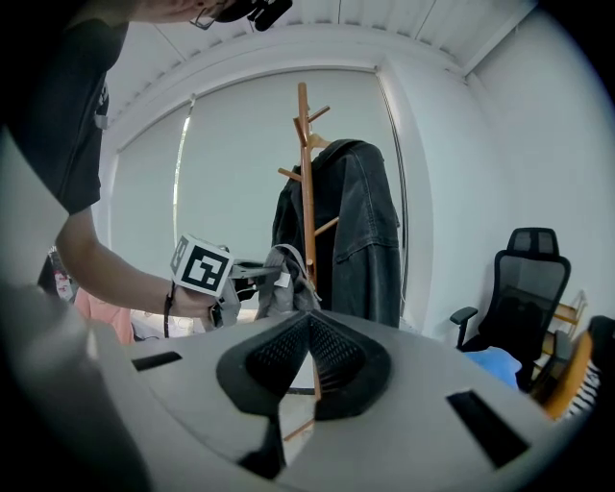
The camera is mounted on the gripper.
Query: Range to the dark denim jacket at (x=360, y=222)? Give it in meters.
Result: About 0.246 meters.
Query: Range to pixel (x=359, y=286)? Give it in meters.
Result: About 0.242 meters.
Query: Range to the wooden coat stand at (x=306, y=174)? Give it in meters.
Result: About 0.419 meters.
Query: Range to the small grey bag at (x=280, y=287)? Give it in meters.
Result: About 0.275 meters.
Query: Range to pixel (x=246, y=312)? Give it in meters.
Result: About 1.050 meters.
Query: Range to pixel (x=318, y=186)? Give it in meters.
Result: About 0.428 meters.
